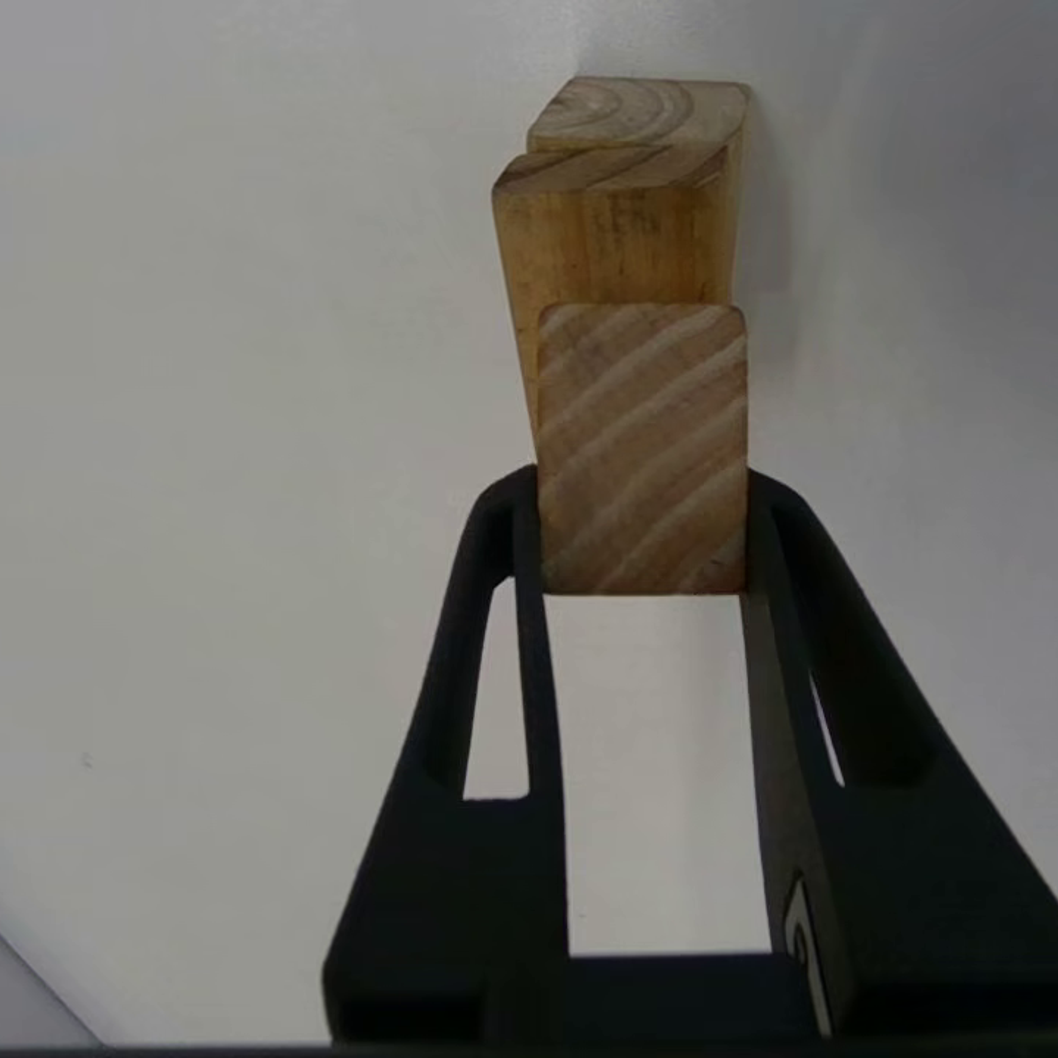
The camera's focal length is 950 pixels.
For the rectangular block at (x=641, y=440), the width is 2.3 centimeters.
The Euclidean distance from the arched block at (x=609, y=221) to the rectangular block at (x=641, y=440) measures 3.3 centimeters.
